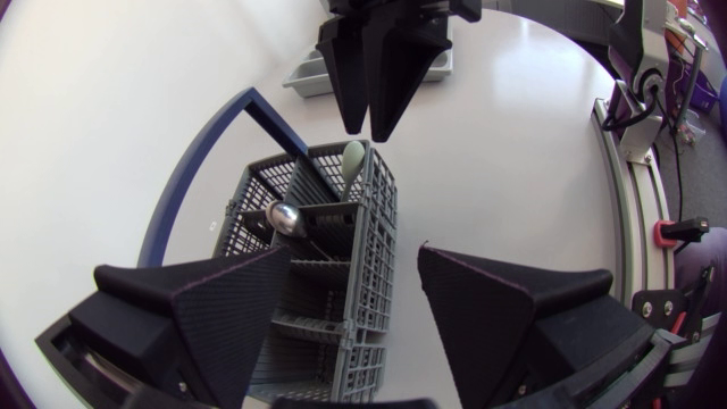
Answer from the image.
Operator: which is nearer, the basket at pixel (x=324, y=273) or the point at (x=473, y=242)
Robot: The basket at pixel (x=324, y=273).
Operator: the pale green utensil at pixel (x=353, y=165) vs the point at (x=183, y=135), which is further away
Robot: The point at (x=183, y=135).
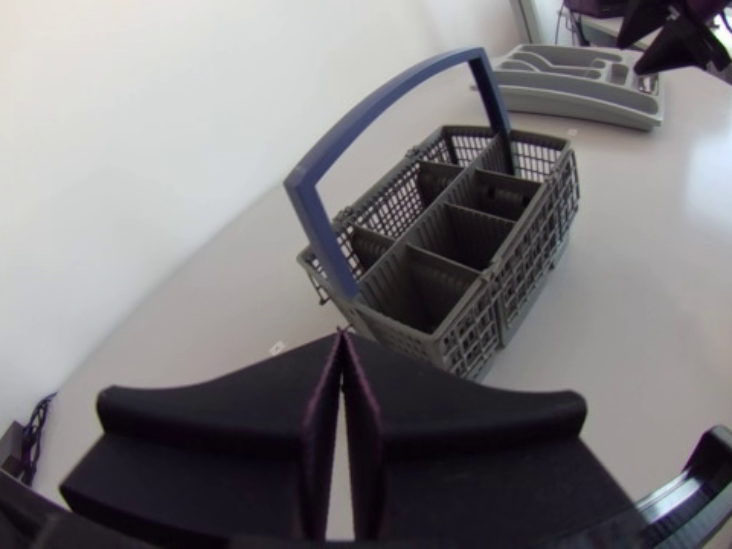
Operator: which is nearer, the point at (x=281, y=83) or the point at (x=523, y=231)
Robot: The point at (x=523, y=231).
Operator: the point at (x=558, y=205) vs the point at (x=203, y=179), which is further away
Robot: The point at (x=203, y=179).
